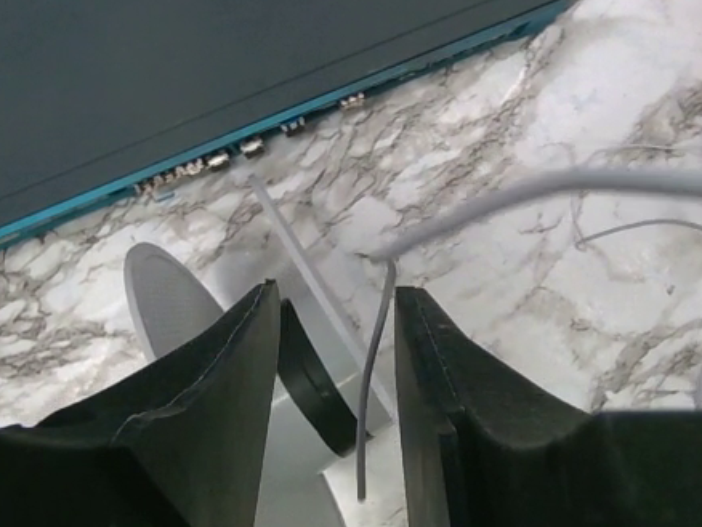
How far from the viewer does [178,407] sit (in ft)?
0.264

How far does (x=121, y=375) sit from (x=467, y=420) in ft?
1.234

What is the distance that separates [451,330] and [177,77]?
30.9cm

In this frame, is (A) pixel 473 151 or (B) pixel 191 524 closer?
(B) pixel 191 524

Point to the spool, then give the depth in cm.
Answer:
[164,297], 27.9 cm

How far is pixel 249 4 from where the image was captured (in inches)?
14.62

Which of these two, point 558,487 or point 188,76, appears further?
point 188,76

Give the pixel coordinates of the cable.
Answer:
(622, 181)

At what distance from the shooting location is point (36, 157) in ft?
1.199

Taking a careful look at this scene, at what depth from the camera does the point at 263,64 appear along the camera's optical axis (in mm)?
372

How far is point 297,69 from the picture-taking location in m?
0.372

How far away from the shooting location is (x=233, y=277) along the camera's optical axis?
16.25 inches

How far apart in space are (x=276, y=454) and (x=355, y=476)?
0.153 metres

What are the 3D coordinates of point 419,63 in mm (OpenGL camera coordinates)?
(42, 122, -376)

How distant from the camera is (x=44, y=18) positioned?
366 millimetres

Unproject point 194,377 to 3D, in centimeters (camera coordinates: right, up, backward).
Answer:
(-2.3, -1.6, -9.3)

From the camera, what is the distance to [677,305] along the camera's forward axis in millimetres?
425

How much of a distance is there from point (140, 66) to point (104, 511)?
1.166 ft

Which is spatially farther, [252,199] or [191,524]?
[252,199]
